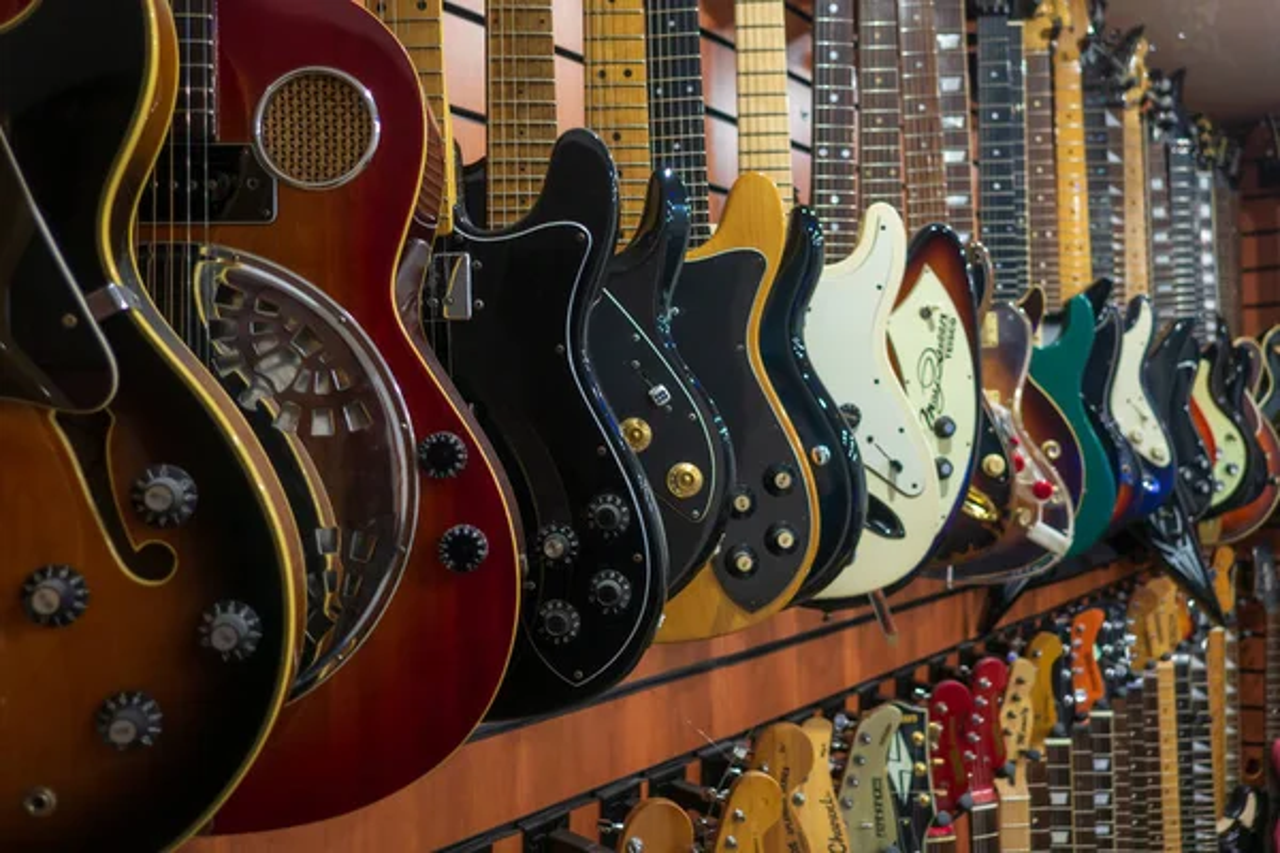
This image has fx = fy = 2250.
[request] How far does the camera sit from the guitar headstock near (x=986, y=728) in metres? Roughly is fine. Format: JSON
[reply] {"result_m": 2.7}
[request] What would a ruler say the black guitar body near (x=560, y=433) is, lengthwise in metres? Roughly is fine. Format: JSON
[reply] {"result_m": 0.4}
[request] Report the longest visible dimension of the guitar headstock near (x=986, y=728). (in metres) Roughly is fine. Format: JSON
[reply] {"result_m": 0.2}
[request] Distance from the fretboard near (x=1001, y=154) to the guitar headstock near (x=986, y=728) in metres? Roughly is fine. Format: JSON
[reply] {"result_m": 0.7}
